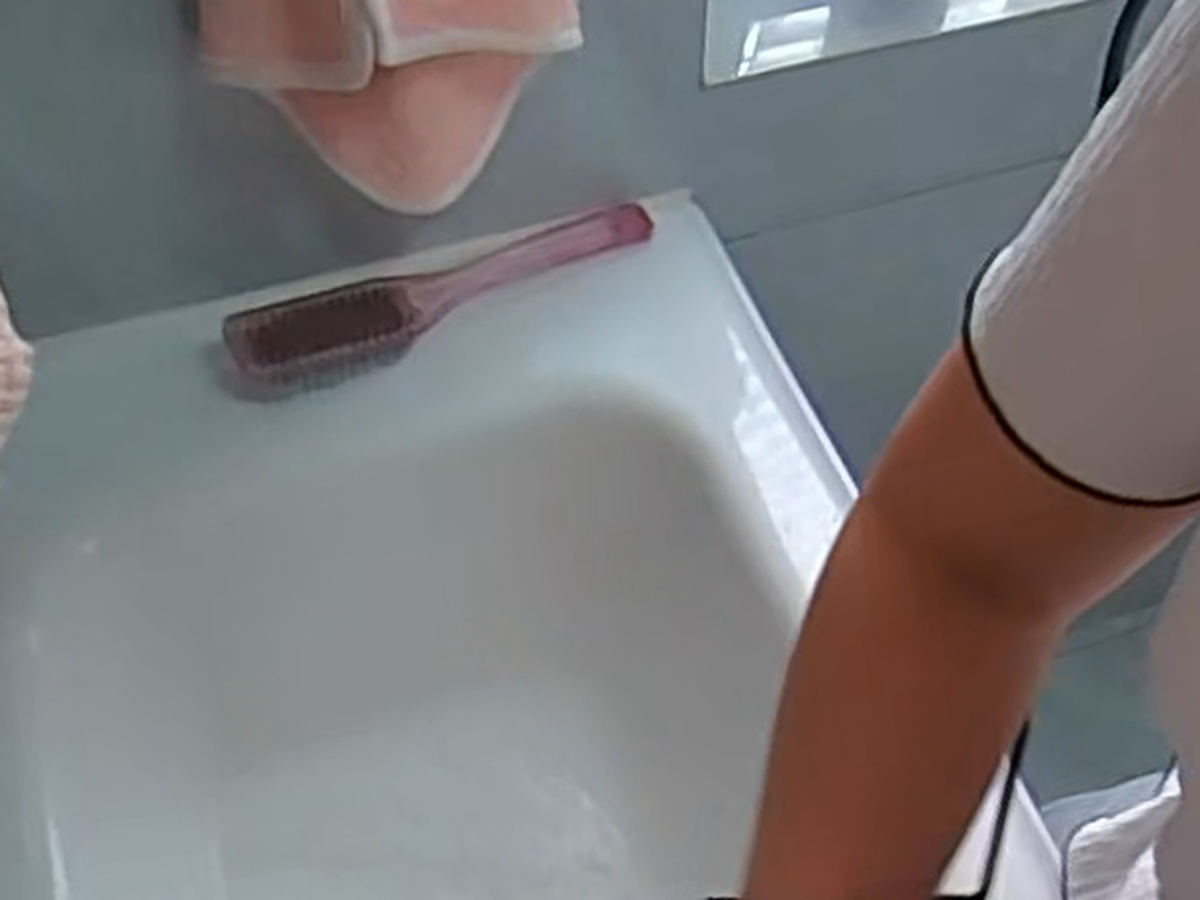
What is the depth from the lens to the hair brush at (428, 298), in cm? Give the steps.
Edges: (229, 357), (651, 236)
True size across the line of sight ≈ 22.7 cm
Size in pixels = √((651 − 229)² + (357 − 236)²) = 439 px
Focal length ≈ 1400 px
Depth = focal length × true size / size in pixels = 1400 × 22.7 / 439 = 72.4 cm
